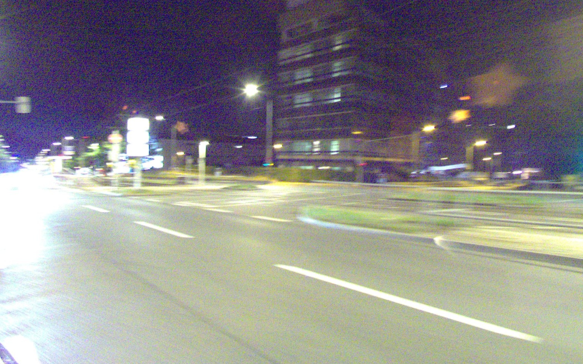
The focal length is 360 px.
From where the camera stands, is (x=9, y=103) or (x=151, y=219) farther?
(x=9, y=103)

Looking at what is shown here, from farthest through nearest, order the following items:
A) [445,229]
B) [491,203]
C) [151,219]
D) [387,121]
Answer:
[387,121]
[491,203]
[151,219]
[445,229]

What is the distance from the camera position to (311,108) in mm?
56568

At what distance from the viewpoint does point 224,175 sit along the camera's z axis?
5884 cm

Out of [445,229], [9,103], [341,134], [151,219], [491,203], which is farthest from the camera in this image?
[341,134]

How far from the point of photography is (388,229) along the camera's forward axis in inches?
300

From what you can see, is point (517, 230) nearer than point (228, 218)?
Yes

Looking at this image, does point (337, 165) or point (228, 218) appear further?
point (337, 165)

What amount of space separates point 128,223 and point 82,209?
5035mm

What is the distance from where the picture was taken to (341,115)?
52184 millimetres

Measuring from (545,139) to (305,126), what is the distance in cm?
3199

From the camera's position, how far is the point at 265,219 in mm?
10354

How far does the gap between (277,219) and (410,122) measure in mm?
58486

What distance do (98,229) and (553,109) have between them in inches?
1617

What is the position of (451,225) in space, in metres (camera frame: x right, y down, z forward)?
(3.53, 0.93, 8.11)

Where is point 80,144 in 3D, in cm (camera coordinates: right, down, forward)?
(-3863, -664, 6313)

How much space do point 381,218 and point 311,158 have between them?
158 feet

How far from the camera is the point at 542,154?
35.5 m

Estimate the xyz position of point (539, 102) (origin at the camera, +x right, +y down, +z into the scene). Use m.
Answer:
(24.78, -7.78, 36.75)

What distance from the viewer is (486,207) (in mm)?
14191

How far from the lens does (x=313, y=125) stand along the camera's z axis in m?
56.2

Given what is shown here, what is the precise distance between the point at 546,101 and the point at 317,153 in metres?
28.2

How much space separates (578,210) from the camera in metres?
12.8
